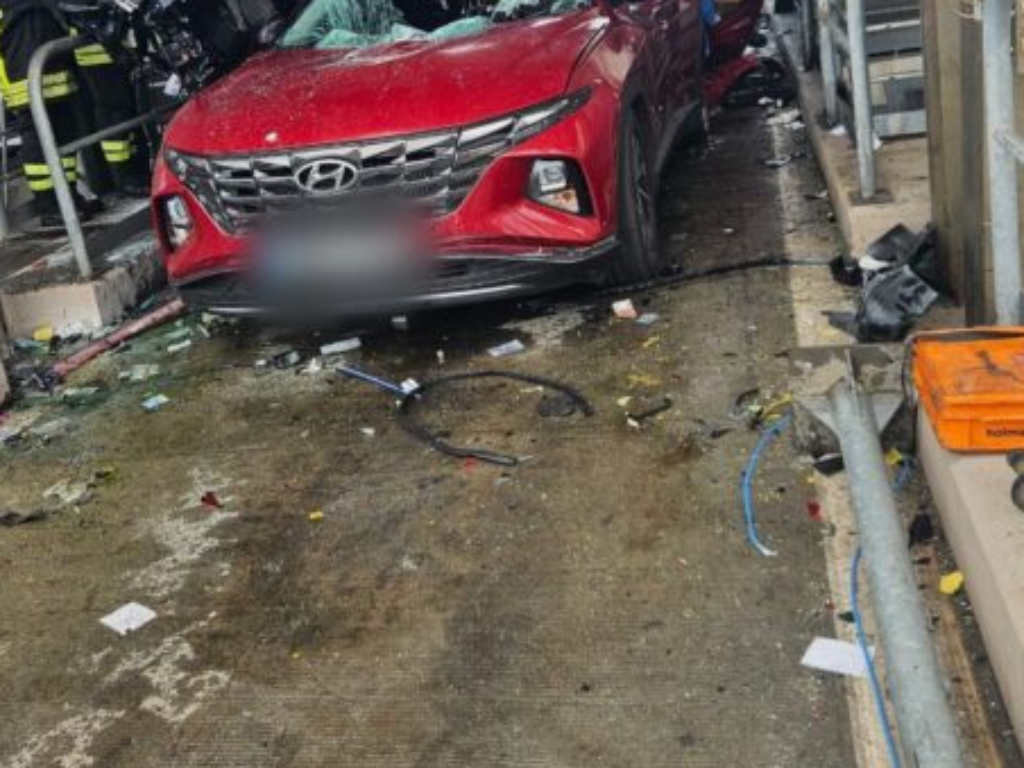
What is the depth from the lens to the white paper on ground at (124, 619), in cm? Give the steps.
Edge pixels: (108, 630), (149, 606)
Actual size parallel to the image plane ≈ 12.8 cm
Apparent size = sqrt((149 - 108)^2 + (630 - 606)^2) = 48 px
Focal length ≈ 1150 px
Depth = focal length * actual size / apparent size = 1150 * 12.8 / 48 = 306.7 cm
